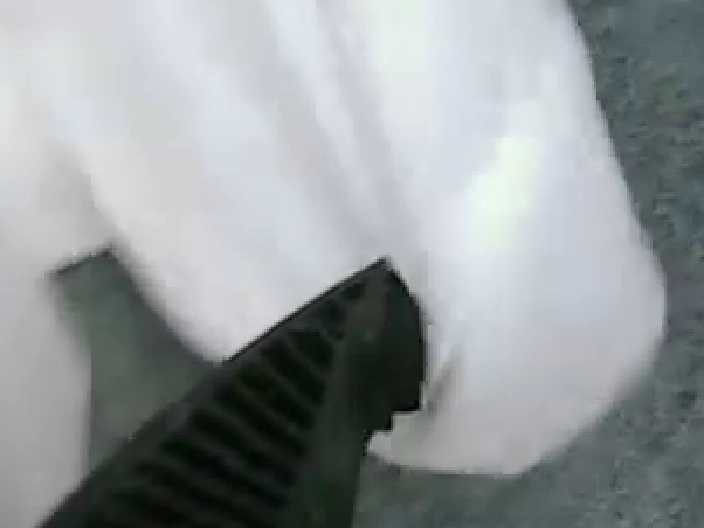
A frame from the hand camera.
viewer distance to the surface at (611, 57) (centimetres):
20.4
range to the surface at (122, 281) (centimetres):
20.7
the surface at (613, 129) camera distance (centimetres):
21.1
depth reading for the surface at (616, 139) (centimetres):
21.2
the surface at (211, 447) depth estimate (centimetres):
10.4
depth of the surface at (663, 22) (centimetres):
20.2
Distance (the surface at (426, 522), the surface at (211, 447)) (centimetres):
15.3
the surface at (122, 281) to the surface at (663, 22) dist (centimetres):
11.6
